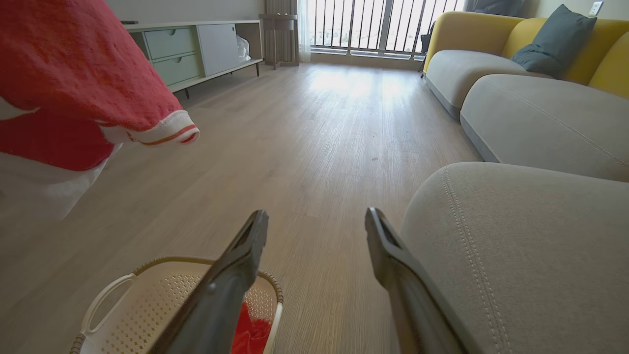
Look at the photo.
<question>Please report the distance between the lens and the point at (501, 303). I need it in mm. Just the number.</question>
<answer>224</answer>
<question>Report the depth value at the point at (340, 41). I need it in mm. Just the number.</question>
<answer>3260</answer>
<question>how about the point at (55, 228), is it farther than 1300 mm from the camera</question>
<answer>no</answer>
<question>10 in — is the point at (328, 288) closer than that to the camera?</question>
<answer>no</answer>
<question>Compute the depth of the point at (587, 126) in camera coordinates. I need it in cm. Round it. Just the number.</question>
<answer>63</answer>
